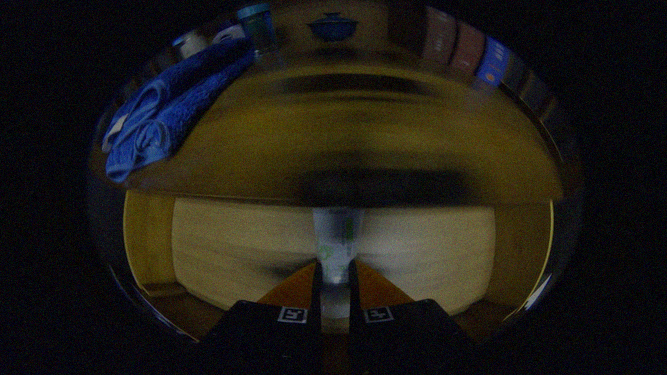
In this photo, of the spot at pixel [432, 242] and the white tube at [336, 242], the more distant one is the spot at pixel [432, 242].
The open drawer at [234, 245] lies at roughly 16 cm from the camera.
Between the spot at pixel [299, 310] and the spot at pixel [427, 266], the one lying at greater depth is the spot at pixel [427, 266].
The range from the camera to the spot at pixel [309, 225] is 16 cm.
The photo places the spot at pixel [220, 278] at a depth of 14 cm.
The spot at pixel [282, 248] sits 15 cm from the camera.
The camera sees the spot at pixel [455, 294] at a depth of 13 cm.
